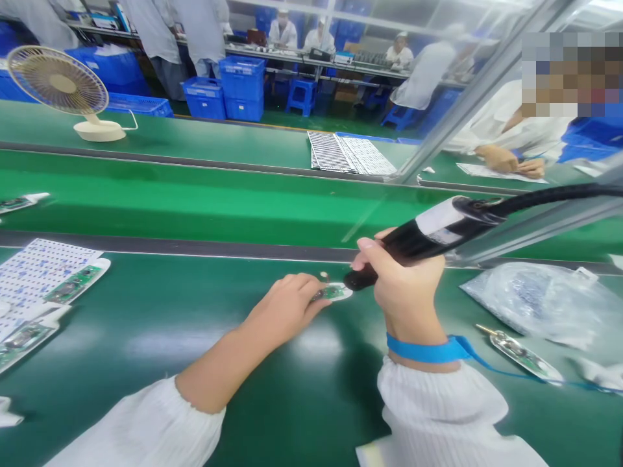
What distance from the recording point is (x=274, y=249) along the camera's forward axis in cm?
36.8

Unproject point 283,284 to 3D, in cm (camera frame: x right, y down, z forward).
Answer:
(-4.3, 10.0, 29.6)

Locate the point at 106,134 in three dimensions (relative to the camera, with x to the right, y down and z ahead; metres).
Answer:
(-0.596, -0.381, 0.530)

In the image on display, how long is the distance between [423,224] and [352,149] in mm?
699

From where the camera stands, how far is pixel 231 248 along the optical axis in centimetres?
35.8

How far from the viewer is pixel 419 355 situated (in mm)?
202

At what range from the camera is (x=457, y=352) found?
198 mm

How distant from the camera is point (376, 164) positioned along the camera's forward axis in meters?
0.69

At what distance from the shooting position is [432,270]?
20.6 cm

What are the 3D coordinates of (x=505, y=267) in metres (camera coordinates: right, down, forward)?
(0.337, 0.080, 0.379)

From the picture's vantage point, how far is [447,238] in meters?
0.15

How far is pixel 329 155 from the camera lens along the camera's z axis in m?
0.66

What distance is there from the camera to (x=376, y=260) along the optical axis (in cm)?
19.5
